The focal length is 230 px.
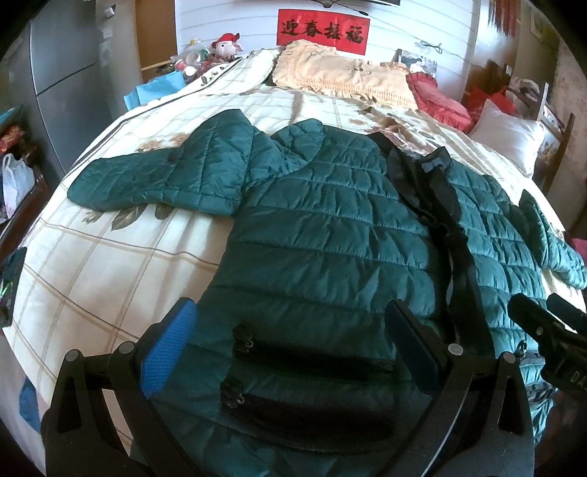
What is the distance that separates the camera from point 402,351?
85 mm

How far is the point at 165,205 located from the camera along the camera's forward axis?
0.265 metres

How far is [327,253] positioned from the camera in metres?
0.190

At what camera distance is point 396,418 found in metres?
0.099

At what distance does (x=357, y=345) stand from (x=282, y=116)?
1.607 feet

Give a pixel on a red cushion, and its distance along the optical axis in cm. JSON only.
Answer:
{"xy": [440, 99], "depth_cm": 73.0}

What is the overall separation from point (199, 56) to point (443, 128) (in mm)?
1136

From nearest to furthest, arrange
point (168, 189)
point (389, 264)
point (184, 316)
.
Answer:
point (184, 316) < point (389, 264) < point (168, 189)

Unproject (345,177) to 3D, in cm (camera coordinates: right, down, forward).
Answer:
(6.6, -7.6, 26.0)

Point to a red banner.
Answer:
(323, 31)

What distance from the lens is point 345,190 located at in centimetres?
24.5

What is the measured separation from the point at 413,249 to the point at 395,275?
0.133 ft

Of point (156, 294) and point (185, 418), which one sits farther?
point (156, 294)

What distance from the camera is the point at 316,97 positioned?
59.7 cm

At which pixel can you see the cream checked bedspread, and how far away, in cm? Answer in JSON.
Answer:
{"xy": [110, 264], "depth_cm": 20.4}

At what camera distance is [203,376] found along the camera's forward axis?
0.406 ft

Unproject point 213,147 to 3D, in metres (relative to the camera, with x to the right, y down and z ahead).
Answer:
(-0.089, -0.108, 0.236)

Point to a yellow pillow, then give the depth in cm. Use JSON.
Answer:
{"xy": [341, 75], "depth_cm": 77.6}

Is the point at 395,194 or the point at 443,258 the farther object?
the point at 395,194

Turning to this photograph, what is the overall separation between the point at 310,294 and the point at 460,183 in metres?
0.331

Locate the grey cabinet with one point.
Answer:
(62, 73)

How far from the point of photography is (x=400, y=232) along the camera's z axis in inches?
8.20

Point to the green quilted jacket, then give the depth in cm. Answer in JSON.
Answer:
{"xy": [330, 234], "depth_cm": 20.3}
